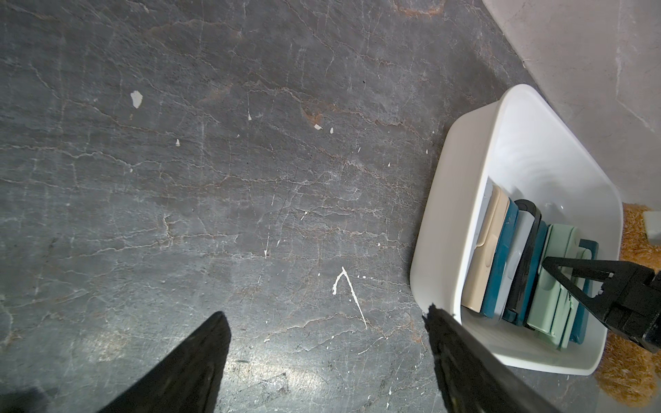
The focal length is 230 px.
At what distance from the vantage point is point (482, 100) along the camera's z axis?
0.312m

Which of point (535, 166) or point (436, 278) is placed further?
point (535, 166)

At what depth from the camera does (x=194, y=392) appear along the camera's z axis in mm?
77

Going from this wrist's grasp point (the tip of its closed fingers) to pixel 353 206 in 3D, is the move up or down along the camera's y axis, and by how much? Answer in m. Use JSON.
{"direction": "up", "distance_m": 0.043}

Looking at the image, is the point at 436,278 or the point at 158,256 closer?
the point at 158,256

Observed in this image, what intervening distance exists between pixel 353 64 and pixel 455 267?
196 millimetres

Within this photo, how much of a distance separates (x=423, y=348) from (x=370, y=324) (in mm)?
88

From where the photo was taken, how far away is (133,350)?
0.156 metres

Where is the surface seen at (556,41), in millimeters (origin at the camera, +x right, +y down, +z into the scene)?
(338, -217, 343)

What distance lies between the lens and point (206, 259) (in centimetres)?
17.3

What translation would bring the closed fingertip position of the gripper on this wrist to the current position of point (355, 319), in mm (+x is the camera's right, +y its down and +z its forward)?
(26, 64, 136)

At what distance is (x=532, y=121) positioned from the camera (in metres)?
0.259

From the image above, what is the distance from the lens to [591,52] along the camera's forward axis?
0.336 meters

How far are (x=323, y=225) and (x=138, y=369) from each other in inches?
6.31

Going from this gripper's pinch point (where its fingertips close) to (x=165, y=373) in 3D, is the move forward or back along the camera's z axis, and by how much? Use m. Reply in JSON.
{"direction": "back", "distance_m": 0.032}

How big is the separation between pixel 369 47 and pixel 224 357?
25.7 centimetres

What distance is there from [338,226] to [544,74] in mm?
448

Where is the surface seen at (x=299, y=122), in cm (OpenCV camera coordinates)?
(-2.6, -6.2, 20.2)

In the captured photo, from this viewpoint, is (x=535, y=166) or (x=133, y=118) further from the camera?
(x=535, y=166)

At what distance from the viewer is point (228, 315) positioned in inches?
7.11

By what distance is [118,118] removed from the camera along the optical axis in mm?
150

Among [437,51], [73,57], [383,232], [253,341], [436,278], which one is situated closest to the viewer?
[73,57]

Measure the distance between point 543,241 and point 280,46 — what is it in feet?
1.359

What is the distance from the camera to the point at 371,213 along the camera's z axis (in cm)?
23.7

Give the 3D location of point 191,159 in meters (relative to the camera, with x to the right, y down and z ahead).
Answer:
(-0.100, -0.026, 0.168)

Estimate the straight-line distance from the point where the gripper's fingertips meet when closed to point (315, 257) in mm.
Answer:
117

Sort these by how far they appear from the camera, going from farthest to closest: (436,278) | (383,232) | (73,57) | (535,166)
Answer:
(535,166), (383,232), (436,278), (73,57)
